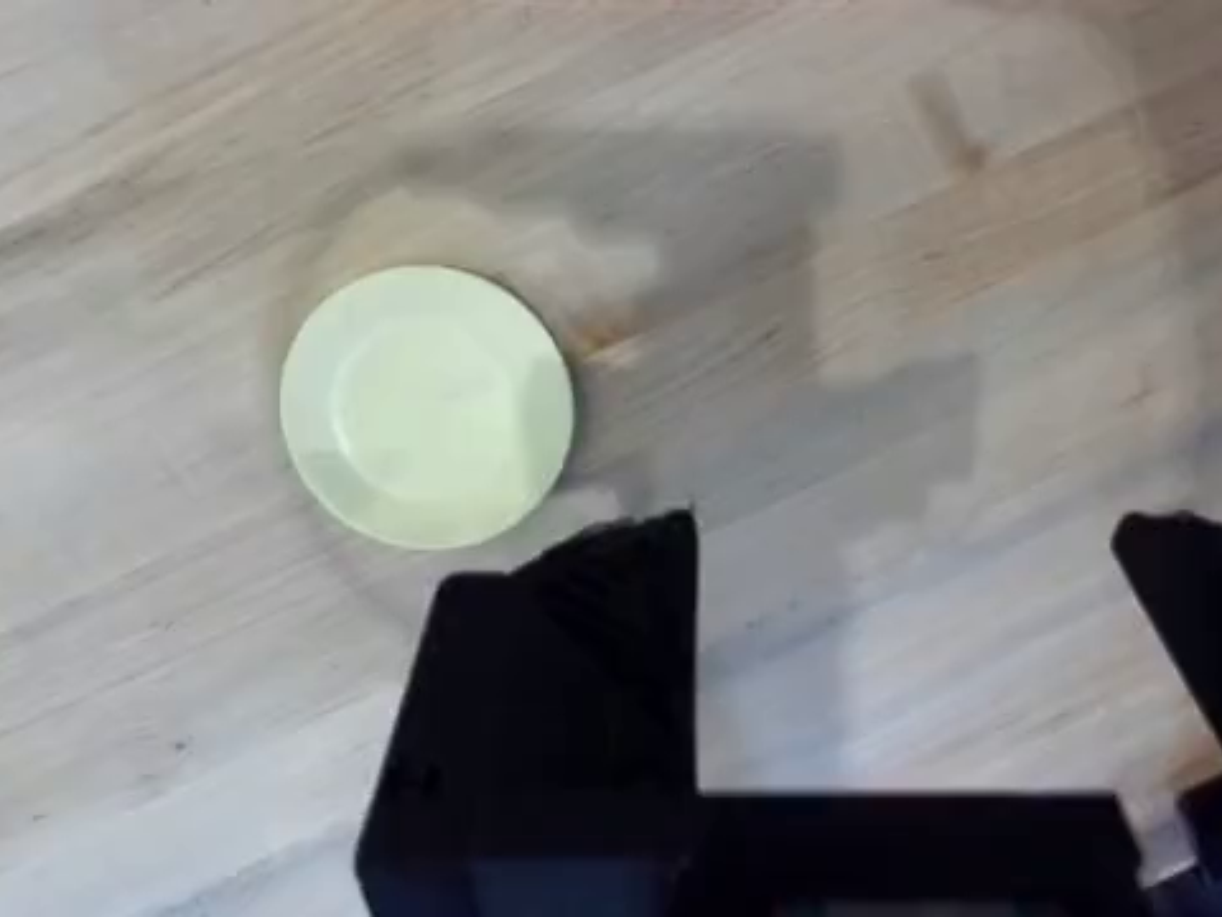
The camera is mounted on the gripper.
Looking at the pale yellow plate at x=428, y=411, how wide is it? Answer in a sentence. That'd be about 4.6 in.
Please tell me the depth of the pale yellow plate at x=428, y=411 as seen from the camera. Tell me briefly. 14.9 in, roughly.
